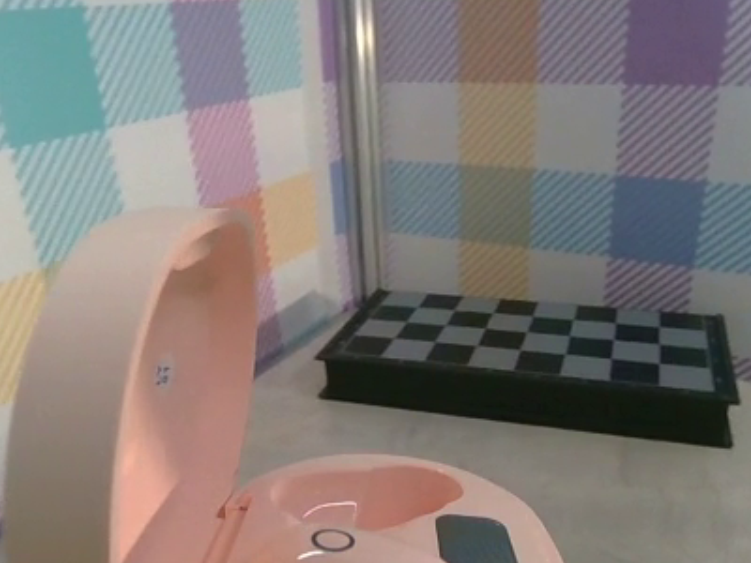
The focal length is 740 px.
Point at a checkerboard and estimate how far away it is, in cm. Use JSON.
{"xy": [629, 372], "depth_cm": 61.9}
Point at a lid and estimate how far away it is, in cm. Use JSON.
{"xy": [179, 303], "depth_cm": 8.7}
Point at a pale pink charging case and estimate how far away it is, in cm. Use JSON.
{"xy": [134, 535], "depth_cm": 7.9}
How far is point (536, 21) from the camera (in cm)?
73.1
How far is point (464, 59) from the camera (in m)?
0.783
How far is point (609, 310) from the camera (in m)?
0.739
